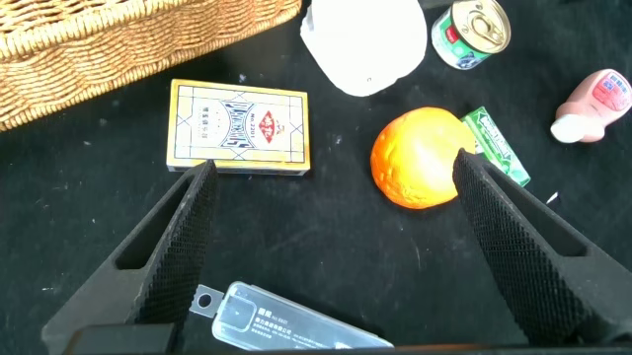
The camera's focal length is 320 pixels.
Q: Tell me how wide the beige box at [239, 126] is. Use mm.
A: About 62 millimeters across.
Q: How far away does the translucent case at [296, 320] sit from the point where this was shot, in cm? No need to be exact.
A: Its depth is about 21 centimeters.
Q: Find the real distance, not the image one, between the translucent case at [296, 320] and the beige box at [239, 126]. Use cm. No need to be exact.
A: Around 14 centimeters.
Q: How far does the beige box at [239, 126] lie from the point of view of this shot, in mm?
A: Depth: 221 millimeters.
